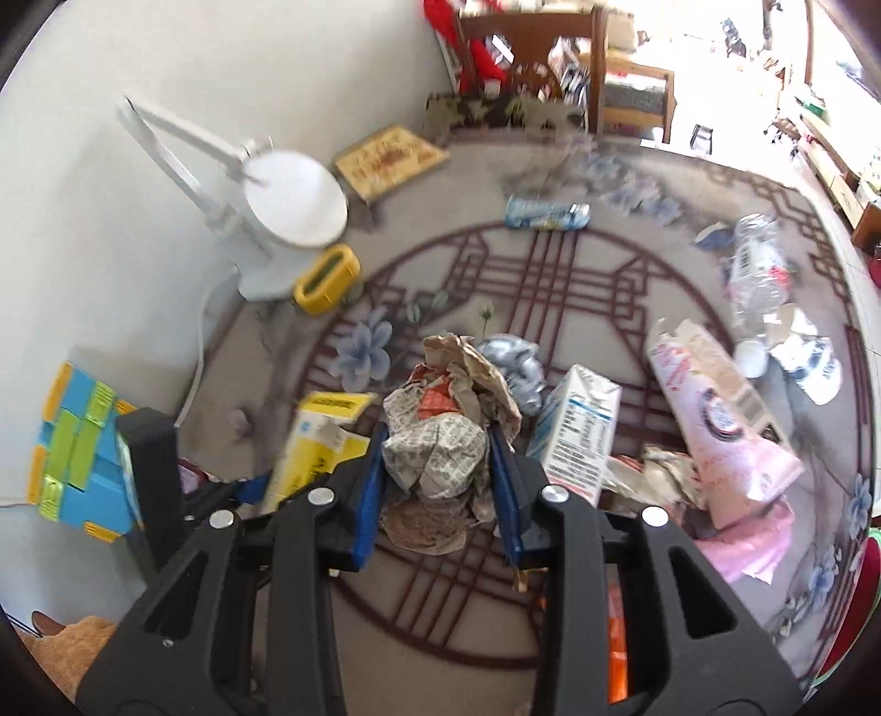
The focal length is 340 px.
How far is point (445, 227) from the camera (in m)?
0.393
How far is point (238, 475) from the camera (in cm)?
30.1
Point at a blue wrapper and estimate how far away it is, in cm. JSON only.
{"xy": [545, 212], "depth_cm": 33.5}
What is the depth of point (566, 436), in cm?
17.7
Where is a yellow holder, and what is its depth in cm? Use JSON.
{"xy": [325, 278], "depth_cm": 36.8}
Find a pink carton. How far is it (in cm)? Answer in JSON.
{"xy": [716, 419], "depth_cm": 16.6}
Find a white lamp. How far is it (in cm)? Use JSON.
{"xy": [292, 215], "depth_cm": 37.8}
